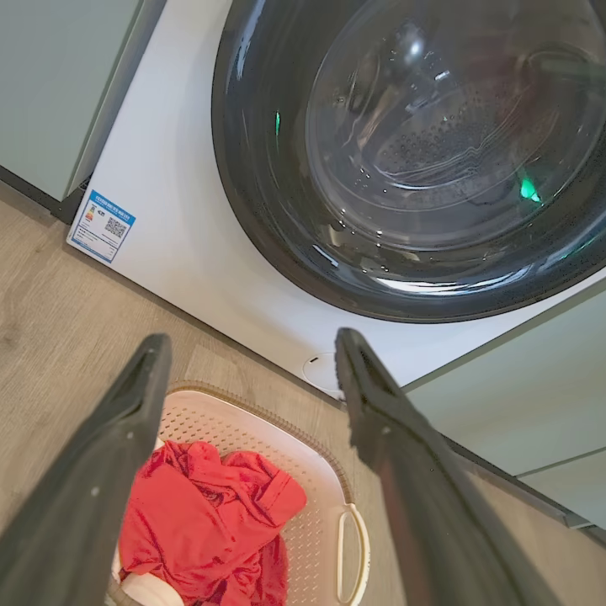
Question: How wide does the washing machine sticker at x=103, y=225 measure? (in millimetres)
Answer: 70mm

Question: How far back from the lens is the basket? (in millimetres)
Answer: 508mm

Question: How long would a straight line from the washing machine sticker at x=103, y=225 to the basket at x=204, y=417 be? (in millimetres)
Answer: 311mm

